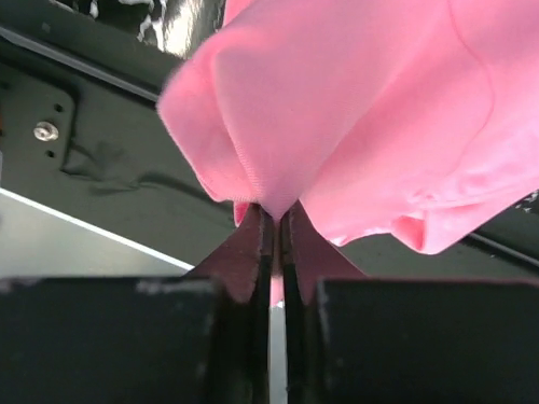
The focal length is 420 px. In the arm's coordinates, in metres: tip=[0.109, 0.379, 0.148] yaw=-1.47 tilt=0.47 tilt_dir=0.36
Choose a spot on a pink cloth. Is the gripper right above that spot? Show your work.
Pink cloth: at (411, 70)
Where the gripper would land: (308, 91)
Error right in the image ≈ 0.057 m
Error up in the image ≈ 0.025 m
Image right, in the arm's axes = (cos(yaw), sin(yaw)) = (cos(-1.47), sin(-1.47)) = (0.101, -0.995)
Image up, in the arm's axes = (-sin(yaw), cos(yaw)) = (0.995, 0.101)
Move = error right · image right + error up · image up = 0.057 · (0.101, -0.995) + 0.025 · (0.995, 0.101) = (0.031, -0.054) m
Target = tip + move = (0.109, 0.379) + (0.031, -0.054) = (0.140, 0.325) m
Distance to move = √(0.031² + (-0.054)²) = 0.062 m
Lined up (within 0.02 m)? 0.062 ≥ 0.02, so no
